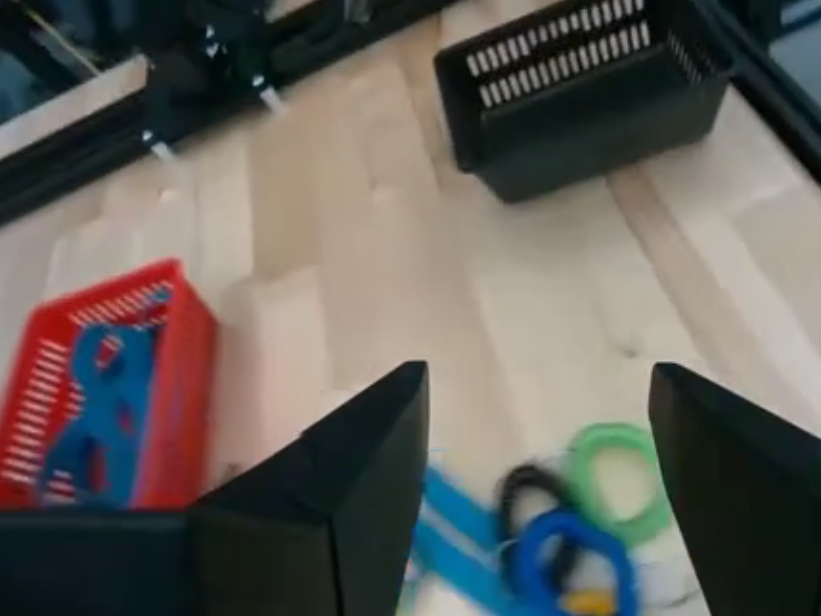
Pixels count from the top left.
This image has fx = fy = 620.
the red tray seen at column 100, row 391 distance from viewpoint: 0.371 m
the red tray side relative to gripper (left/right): left
